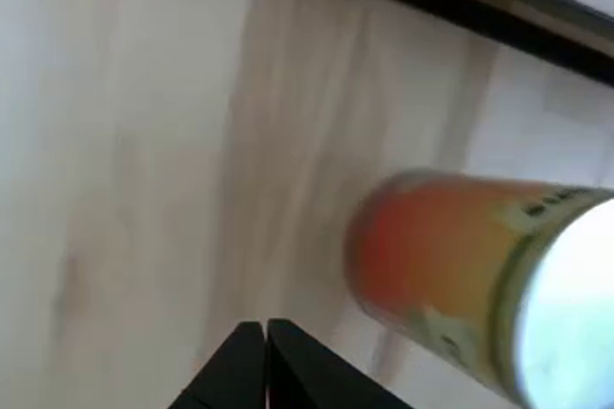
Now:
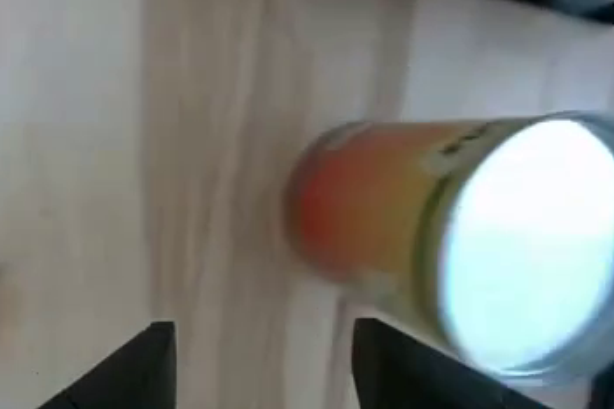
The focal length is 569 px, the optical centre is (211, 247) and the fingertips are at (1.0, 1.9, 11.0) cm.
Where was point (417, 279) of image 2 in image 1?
[492, 330]
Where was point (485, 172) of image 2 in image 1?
[566, 235]
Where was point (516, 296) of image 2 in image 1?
[578, 355]
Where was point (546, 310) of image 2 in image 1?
[603, 372]
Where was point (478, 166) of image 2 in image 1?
[562, 230]
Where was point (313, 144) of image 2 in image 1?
[382, 184]
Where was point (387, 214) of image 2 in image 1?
[462, 262]
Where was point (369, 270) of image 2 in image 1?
[433, 312]
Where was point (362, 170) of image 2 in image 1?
[438, 217]
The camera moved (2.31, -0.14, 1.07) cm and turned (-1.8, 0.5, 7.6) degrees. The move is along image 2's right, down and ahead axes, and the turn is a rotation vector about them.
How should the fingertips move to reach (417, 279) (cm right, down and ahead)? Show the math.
Same point in image 1: (492, 330)
Lens distortion: small
Without the rotation = (492, 330) rotated by (1.8, -0.5, -7.6) degrees = (492, 274)
Disparity in x = 492 - 417 = 75 px
Pixels from centre = 492 - 211 = 281 px
Depth = (focal length × move right - pixels from centre × move ahead) / disparity = (569 × 2.31 - 281 × 1.07) / 75 = (1314.39 - 300.67) / 75 = 1013.72 / 75 = 13.5 cm
Right of the camera = (x - centre x) × depth / focal length = (417 - 211) × 13.5 / 569 = 4.9 cm
Down from the camera = (y - centre y) × depth / focal length = (279 - 247) × 13.5 / 569 = 0.8 cm
Offset = (right, down, depth) - fingertips = (4.9, 0.8, 13.5) - (1.0, 1.9, 11.0) = (3.9, -1.1, 2.5) cm
Is that point where the fingertips would close? no
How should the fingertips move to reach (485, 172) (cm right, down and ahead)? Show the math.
Same point in image 1: (566, 235)
Lens distortion: small
Without the rotation = (566, 235) rotated by (1.8, -0.5, -7.6) degrees = (554, 171)
Disparity in x = 554 - 485 = 69 px
Pixels from centre = 554 - 211 = 343 px
Depth = (focal length × move right - pixels from centre × move ahead) / disparity = (569 × 2.31 - 343 × 1.07) / 69 = (1314.39 - 367.01) / 69 = 947.38 / 69 = 13.7 cm
Right of the camera = (x - centre x) × depth / focal length = (485 - 211) × 13.7 / 569 = 6.6 cm
Down from the camera = (y - centre y) × depth / focal length = (172 - 247) × 13.7 / 569 = -1.8 cm
Offset = (right, down, depth) - fingertips = (6.6, -1.8, 13.7) - (1.0, 1.9, 11.0) = (5.6, -3.7, 2.7) cm
Is that point where the fingertips would close? no
